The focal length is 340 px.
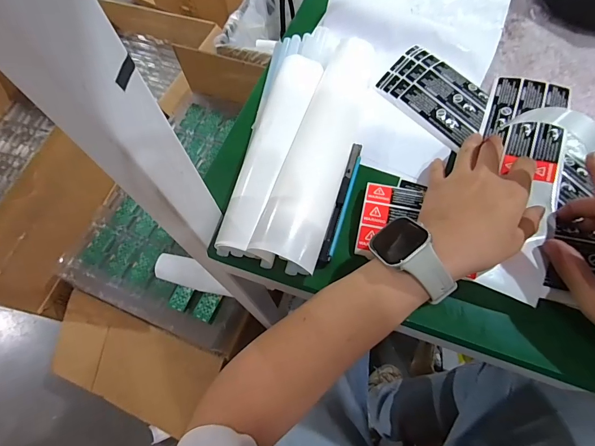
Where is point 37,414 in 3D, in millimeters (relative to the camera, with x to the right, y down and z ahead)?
(-755, 555, 972)

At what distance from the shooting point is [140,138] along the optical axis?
0.20m

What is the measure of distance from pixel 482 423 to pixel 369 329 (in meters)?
0.31

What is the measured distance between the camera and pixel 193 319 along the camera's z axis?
30.12 inches

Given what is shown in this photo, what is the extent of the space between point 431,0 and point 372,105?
0.20 meters

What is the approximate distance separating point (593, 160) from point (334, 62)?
0.28m

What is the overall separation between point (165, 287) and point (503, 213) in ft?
2.48

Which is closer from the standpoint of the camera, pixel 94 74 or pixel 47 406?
pixel 94 74

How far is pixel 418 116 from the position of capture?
37.4 cm

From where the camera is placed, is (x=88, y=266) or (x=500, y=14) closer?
(x=500, y=14)

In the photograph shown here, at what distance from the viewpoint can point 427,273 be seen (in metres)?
0.24

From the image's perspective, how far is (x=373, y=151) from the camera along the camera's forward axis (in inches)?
14.41

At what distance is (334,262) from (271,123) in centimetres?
15.8

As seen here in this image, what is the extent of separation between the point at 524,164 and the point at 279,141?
220mm

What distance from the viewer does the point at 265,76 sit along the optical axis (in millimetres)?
414

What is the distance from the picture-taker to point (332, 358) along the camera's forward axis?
0.26 meters

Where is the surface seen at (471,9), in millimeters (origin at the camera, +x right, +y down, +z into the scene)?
(224, -274, 432)

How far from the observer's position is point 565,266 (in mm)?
267

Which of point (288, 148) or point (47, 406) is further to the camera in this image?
point (47, 406)

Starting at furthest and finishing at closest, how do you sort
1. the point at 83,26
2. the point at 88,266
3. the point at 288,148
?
the point at 88,266, the point at 288,148, the point at 83,26

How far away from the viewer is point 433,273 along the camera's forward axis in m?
0.24

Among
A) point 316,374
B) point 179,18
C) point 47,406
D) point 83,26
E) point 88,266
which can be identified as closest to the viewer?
point 83,26

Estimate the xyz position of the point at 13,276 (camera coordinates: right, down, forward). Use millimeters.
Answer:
(-680, 128, 804)
